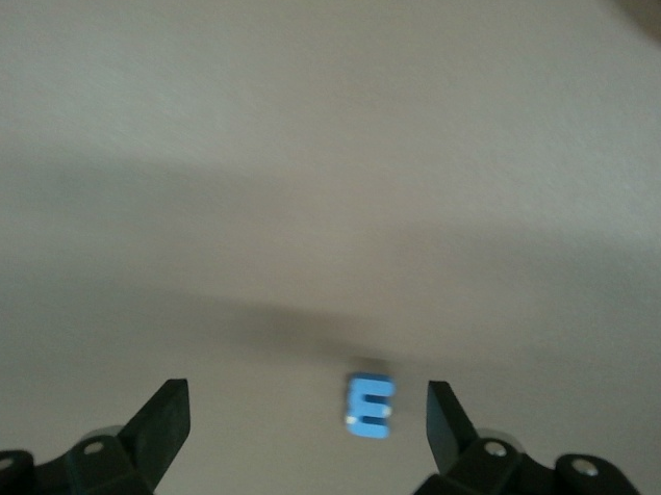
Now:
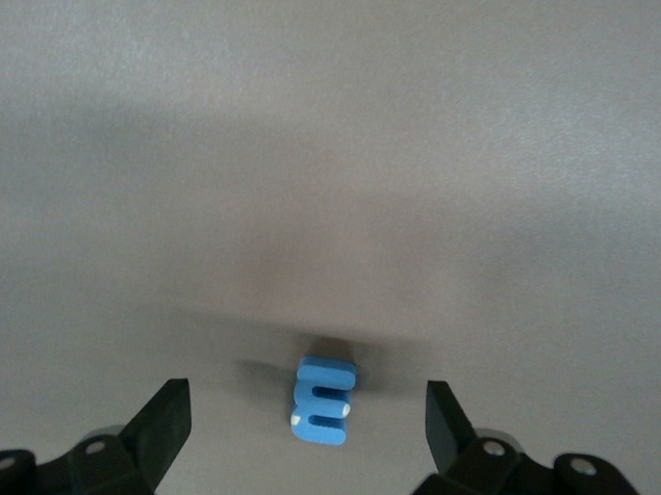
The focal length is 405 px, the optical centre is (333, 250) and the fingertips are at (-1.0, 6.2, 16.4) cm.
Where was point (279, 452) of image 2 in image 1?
[336, 445]
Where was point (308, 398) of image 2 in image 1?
[360, 403]
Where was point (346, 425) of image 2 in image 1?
[389, 423]
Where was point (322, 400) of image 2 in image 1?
[370, 405]
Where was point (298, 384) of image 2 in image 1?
[351, 392]
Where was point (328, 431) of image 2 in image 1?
[375, 427]
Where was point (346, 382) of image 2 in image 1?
[386, 390]
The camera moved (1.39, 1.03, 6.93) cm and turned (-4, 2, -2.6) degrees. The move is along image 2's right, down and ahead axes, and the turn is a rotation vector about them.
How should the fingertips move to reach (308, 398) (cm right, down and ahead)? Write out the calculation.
Match in image 1: (360, 403)
Lens distortion: small
Without the rotation = (360, 403) rotated by (4, -2, 2.6) degrees = (339, 372)
Parallax in x = 339 - 308 = 31 px
Pixels from centre = 339 - 333 = 6 px
Depth = (focal length · move right - pixels from centre · move ahead) / parallax = (405 · 1.39 - 6 · 6.93) / 31 = (562.95 - 41.58) / 31 = 521.37 / 31 = 16.8 cm
Right of the camera = (x - centre x) · depth / focal length = (308 - 333) · 16.8 / 405 = -1.0 cm
Down from the camera = (y - centre y) · depth / focal length = (398 - 250) · 16.8 / 405 = 6.1 cm
Offset = (right, down, depth) - fingertips = (-1.0, 6.1, 16.8) - (-1.0, 6.2, 16.4) = (0.0, -0.1, 0.4) cm
Between the fingers? yes
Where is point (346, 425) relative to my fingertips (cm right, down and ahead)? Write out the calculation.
Match in image 1: (389, 423)
Lens distortion: small
Without the rotation = (389, 423) rotated by (4, -2, 2.6) degrees = (366, 392)
Parallax in y = 392 - 425 = -33 px
Pixels from centre = 392 - 250 = 142 px
Depth = (focal length · move down - pixels from centre · move ahead) / parallax = (405 · 1.03 - 142 · 6.93) / (-33) = (417.15 - 984.06) / (-33) = -566.91 / (-33) = 17.2 cm
Right of the camera = (x - centre x) · depth / focal length = (346 - 333) · 17.2 / 405 = 0.6 cm
Down from the camera = (y - centre y) · depth / focal length = (425 - 250) · 17.2 / 405 = 7.4 cm
Offset = (right, down, depth) - fingertips = (0.6, 7.4, 17.2) - (-1.0, 6.2, 16.4) = (1.6, 1.2, 0.8) cm
Between the fingers? maybe
